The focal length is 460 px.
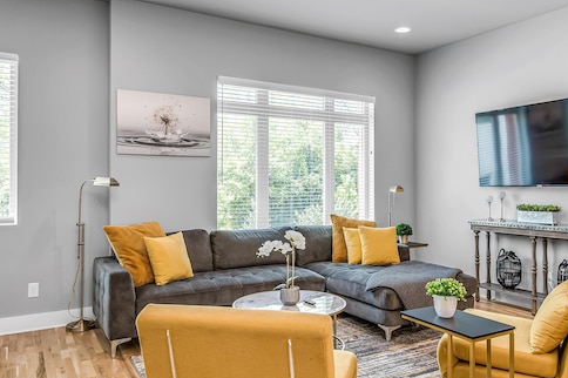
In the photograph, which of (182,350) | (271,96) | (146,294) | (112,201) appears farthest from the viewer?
(271,96)

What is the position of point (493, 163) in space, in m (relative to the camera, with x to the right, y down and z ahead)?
(2.27, -0.27, 4.92)

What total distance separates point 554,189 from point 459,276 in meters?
1.47

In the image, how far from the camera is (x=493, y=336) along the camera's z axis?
6.49 ft

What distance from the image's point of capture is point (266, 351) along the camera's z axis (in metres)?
1.63

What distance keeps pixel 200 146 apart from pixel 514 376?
339 cm

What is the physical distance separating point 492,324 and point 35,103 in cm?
397

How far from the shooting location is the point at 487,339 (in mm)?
2056

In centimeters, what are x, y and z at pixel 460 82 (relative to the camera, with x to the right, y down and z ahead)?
(210, -126, 545)

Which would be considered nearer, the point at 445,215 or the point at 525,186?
the point at 525,186

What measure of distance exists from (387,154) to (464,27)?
1.69 meters

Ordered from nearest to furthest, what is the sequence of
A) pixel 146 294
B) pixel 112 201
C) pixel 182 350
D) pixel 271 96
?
pixel 182 350
pixel 146 294
pixel 112 201
pixel 271 96

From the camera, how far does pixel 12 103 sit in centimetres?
411

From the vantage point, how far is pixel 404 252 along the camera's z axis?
486 cm

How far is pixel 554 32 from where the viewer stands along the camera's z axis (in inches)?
175

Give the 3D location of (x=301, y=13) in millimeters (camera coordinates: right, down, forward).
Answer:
(174, -1730, 4647)

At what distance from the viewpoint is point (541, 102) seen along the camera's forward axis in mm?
4488

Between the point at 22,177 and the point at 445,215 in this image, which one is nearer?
the point at 22,177

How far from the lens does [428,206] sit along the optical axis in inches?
230

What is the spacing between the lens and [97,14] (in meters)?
4.43

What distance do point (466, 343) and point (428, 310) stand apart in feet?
1.07

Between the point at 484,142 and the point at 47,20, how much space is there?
14.5 ft
